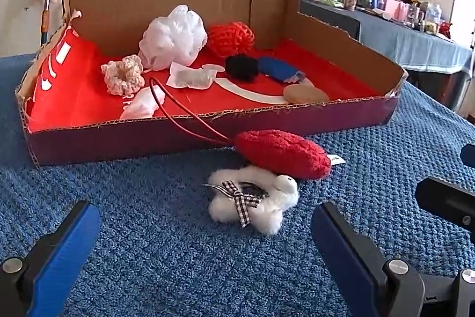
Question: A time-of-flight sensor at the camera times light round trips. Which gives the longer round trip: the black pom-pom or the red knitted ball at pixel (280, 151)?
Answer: the black pom-pom

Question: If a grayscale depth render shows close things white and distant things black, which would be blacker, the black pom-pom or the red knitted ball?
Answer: the black pom-pom

